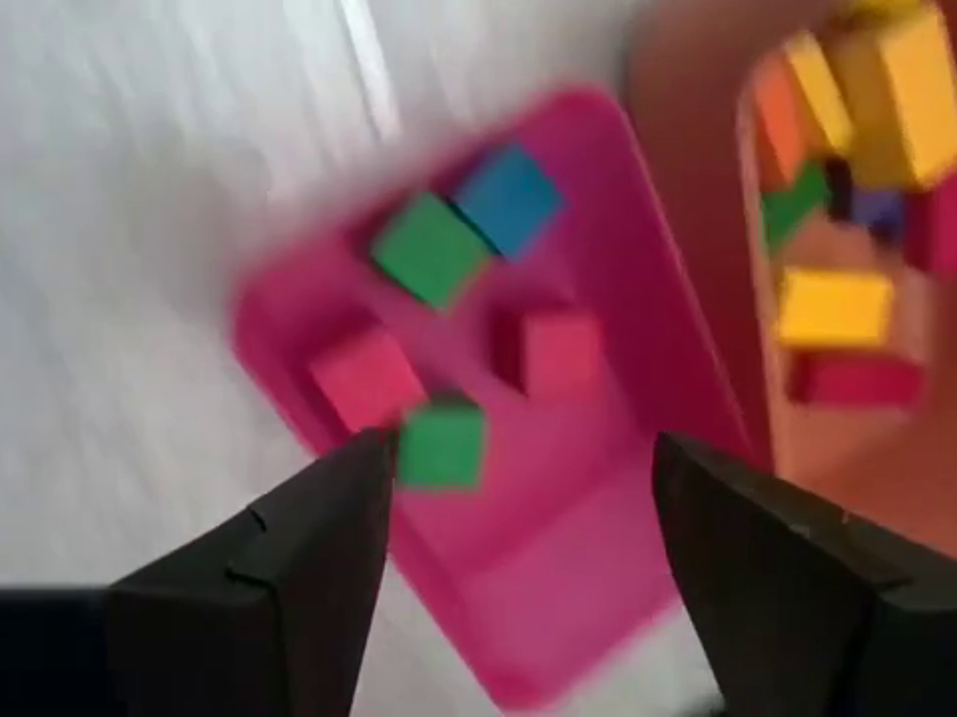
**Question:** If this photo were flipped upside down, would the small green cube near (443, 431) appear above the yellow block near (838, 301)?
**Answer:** Yes.

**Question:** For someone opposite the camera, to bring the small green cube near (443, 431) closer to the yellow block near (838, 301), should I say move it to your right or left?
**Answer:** Left.

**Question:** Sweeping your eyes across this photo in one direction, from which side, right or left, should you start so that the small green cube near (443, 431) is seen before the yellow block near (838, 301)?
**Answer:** Left.

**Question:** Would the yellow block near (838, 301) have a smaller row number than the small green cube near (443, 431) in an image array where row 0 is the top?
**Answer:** Yes.

